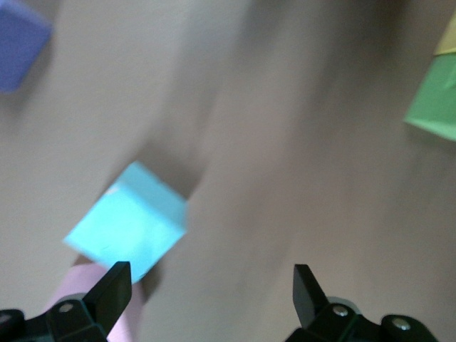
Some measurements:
Cutting away the image from the top down, is the light blue block near column 128, row 221 gone before the green block near column 435, row 99?
Options: yes | no
-> no
To keep a tool well away from the light blue block near column 128, row 221, on which side of the purple block near column 18, row 43 should it wait, right or left in the image?
Options: left | right
-> left
Is the list [the light blue block near column 128, row 221, the green block near column 435, row 99] already sorted by image x from largest to smallest, with x growing rightward?
Options: no | yes
-> no
If the green block near column 435, row 99 gets towed away from the middle of the image, which side goes last, right or left?
Options: right | left
-> left
